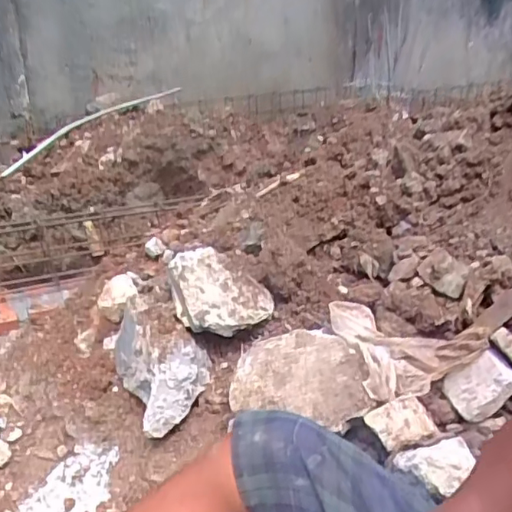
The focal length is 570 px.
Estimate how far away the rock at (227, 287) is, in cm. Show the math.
Opposite edges: (172, 297), (273, 297)
Physical size: about 17.6 cm
Size in pixels = 273 - 172 = 101 px
Distance from the camera = focal length * physical size / size in pixels = 570 * 17.6 / 101 = 99.3 cm
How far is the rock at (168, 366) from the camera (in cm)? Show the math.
Opposite edges: (132, 297), (186, 416)
Physical size: about 23.0 cm
Size in pixels = sqrt((186 - 132)^2 + (416 - 297)^2) = 131 px
Distance from the camera = focal length * physical size / size in pixels = 570 * 23.0 / 131 = 100.1 cm
